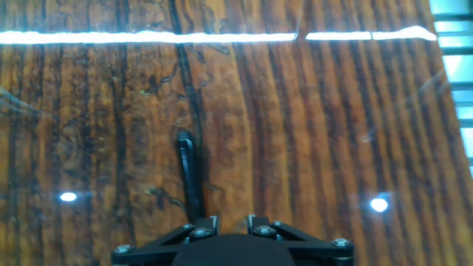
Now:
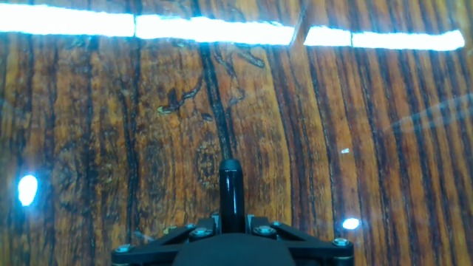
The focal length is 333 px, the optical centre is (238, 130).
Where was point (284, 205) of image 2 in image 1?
[245, 168]
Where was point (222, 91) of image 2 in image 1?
[194, 76]
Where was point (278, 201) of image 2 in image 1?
[240, 166]
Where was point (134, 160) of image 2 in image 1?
[121, 134]
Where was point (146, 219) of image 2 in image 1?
[131, 181]
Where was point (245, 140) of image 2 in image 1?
[213, 116]
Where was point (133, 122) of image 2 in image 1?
[120, 103]
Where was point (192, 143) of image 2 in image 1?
[168, 119]
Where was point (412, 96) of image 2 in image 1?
[361, 73]
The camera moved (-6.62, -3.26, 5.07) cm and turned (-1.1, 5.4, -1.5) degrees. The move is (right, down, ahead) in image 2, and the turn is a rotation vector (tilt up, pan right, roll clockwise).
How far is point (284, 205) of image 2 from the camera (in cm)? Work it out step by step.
In image 1: (245, 168)
Lens distortion: small
Corrected for the turn = (245, 168) rotated by (1.1, -5.4, 1.5) degrees = (213, 161)
Parallax in x = 213 − 284 = -71 px
Pixels from centre = 213 − 238 = -25 px
Depth = (focal length × move right − pixels from centre × move ahead) ÷ parallax = (333 × (-6.62) − (-25) × 5.07) ÷ (-71) = (-2204.46 − (-126.75)) ÷ (-71) = -2077.71 ÷ (-71) = 29.3 cm
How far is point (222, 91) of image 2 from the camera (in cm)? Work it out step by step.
In image 1: (194, 76)
Lens distortion: small
Corrected for the turn = (194, 76) rotated by (1.1, -5.4, 1.5) degrees = (163, 67)
Parallax in x = 163 − 222 = -59 px
Pixels from centre = 163 − 238 = -75 px
Depth = (focal length × move right − pixels from centre × move ahead) ÷ parallax = (333 × (-6.62) − (-75) × 5.07) ÷ (-59) = (-2204.46 − (-380.25)) ÷ (-59) = -1824.21 ÷ (-59) = 30.9 cm
